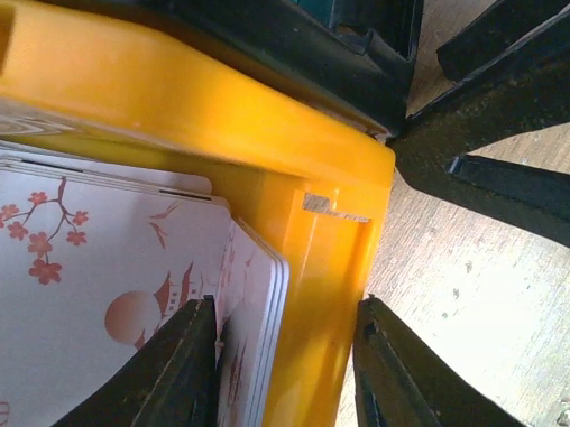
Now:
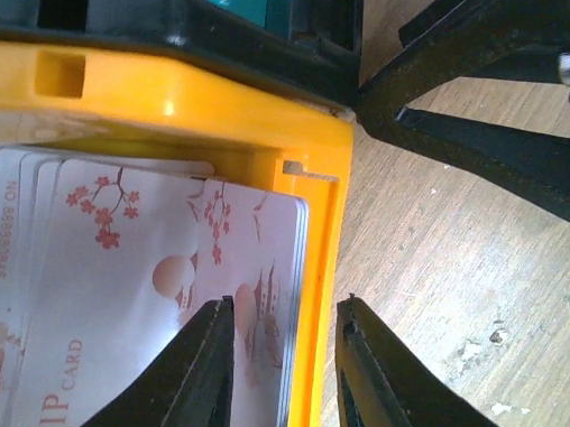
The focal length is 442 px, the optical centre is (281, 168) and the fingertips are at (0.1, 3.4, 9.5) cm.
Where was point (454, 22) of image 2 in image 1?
[548, 60]
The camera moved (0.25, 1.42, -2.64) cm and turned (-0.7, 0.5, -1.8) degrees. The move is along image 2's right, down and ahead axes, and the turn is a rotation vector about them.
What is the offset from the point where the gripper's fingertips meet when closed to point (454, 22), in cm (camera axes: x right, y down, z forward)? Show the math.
Same point in image 1: (548, 60)
Lens distortion: small
Corrected for the turn = (548, 60) rotated by (0.7, -0.5, 1.8) degrees = (547, 63)
Disparity in x = 547 - 454 = 93 px
Pixels from centre = 547 - 281 = 266 px
Depth = (focal length * move right - pixels from centre * move ahead) / disparity = (442 * 0.25 - 266 * (-2.64)) / 93 = (110.5 - (-702.24)) / 93 = 812.74 / 93 = 8.7 cm
Right of the camera = (x - centre x) * depth / focal length = (454 - 281) * 8.7 / 442 = 3.4 cm
Down from the camera = (y - centre y) * depth / focal length = (22 - 168) * 8.7 / 442 = -2.9 cm
Offset = (right, down, depth) - fingertips = (3.4, -2.9, 8.7) - (0.1, 3.4, 9.5) = (3.3, -6.3, -0.8) cm
Between the fingers? no
